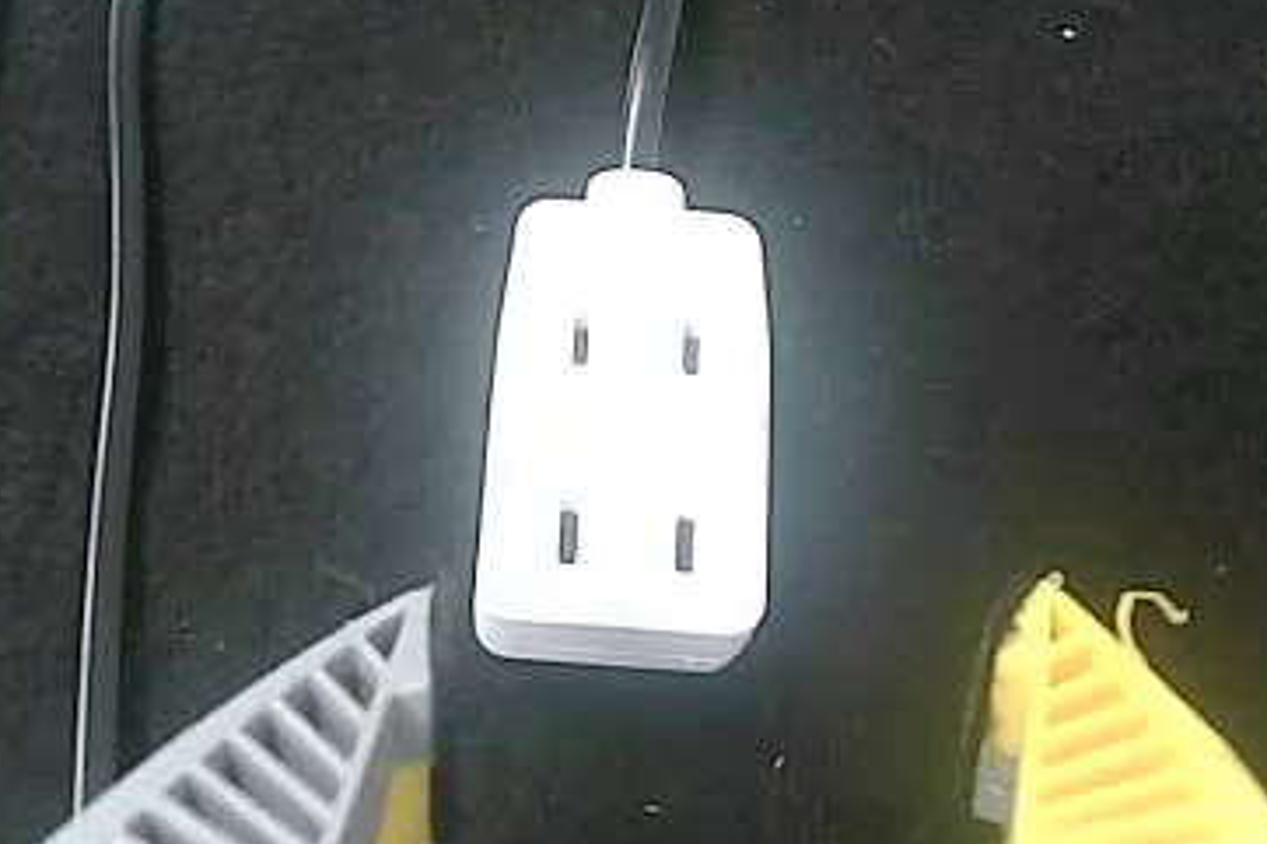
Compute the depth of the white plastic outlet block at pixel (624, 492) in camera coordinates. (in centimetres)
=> 16.4cm
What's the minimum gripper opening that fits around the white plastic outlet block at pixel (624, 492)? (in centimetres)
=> 2.9cm
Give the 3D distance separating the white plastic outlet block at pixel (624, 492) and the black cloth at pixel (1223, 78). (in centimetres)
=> 12.4cm
